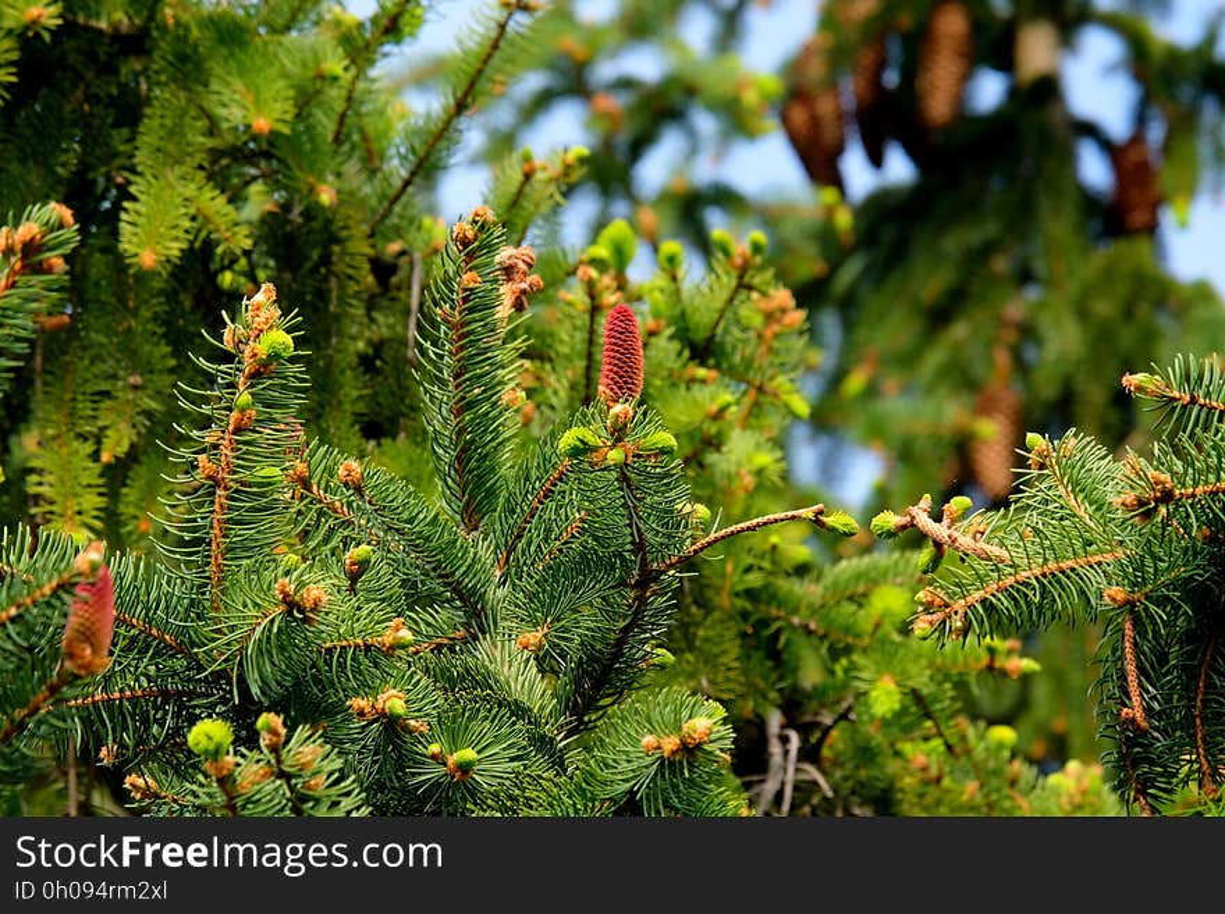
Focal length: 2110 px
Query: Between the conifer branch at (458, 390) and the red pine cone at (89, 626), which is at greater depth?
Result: The conifer branch
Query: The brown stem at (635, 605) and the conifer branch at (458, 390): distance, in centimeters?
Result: 11.1 centimeters
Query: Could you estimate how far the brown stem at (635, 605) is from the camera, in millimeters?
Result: 788 millimeters
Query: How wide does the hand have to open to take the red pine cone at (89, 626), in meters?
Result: 0.015 meters
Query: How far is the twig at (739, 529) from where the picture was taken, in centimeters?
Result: 76.6 centimeters
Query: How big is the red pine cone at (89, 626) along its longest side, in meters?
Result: 0.036 meters
